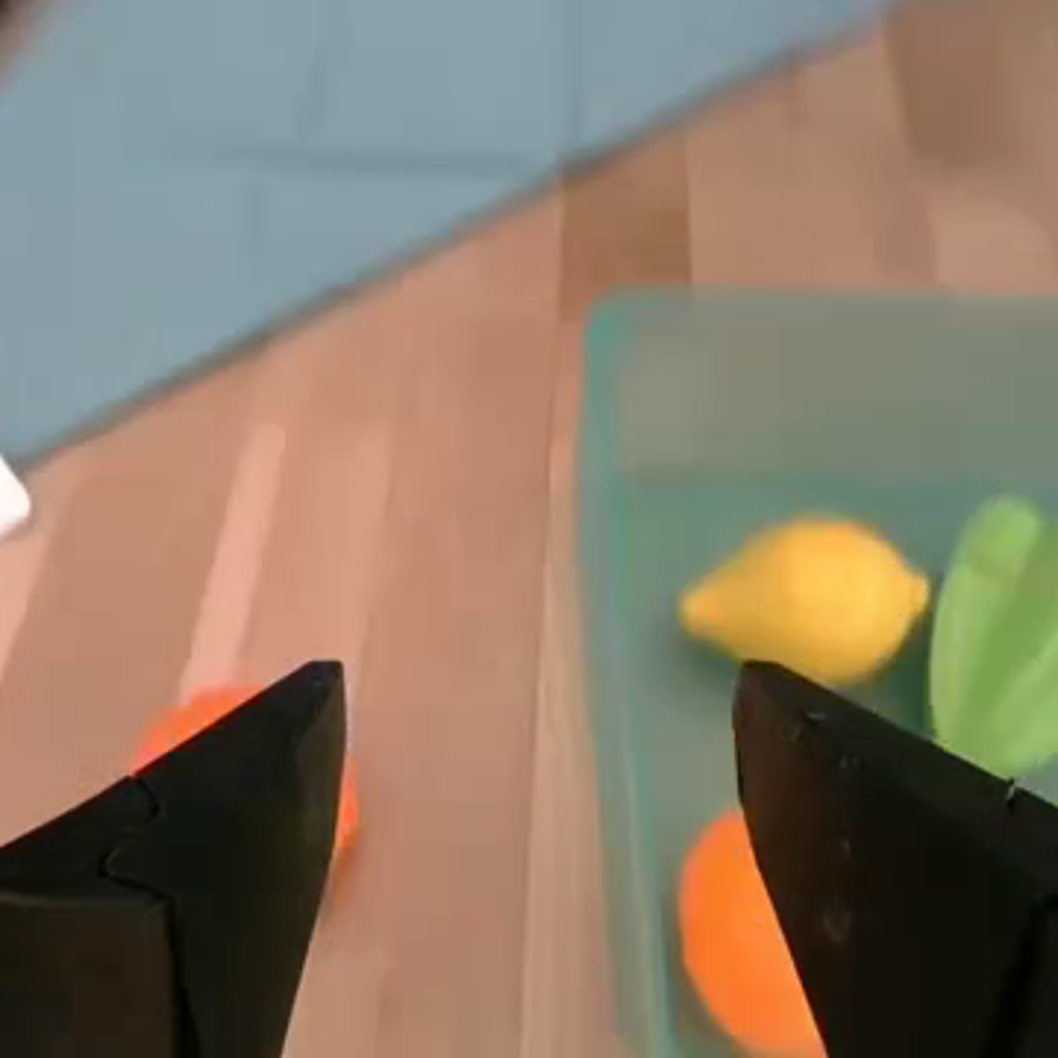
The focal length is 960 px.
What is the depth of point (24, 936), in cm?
4.3
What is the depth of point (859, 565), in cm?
23.5
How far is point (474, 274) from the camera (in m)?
0.335
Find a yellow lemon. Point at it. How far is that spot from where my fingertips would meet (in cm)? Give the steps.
Where the fingertips would meet: at (546, 705), depth ≈ 11.0 cm
Yellow lemon: at (812, 601), depth ≈ 23.1 cm
Forward = object depth - fingertip depth = 23.1 - 11.0 = 12.1 cm
Right of the fingertips ≈ 7.6 cm
Down from the fingertips ≈ -0.4 cm
Distance = sqrt(forward^2 + right^2 + down^2) = sqrt(12.1^2 + 7.6^2 + (-0.4)^2) = 14.3 cm
